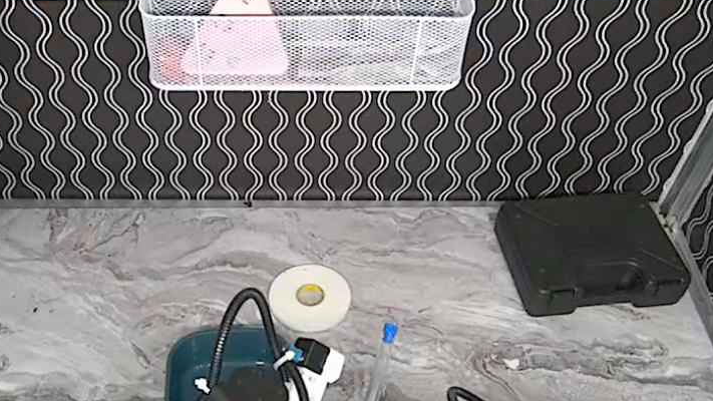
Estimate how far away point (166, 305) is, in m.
1.108
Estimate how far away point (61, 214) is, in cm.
122.7
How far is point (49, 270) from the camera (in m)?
1.148
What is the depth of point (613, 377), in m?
1.033
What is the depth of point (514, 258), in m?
1.111
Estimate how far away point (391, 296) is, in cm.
111.4
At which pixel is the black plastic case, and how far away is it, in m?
(567, 252), 1.110 m
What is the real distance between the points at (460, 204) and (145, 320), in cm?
56.0
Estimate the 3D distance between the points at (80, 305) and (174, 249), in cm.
17.0
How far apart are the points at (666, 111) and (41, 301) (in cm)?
98.2
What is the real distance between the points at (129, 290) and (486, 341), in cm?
53.1
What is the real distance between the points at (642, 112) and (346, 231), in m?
0.478
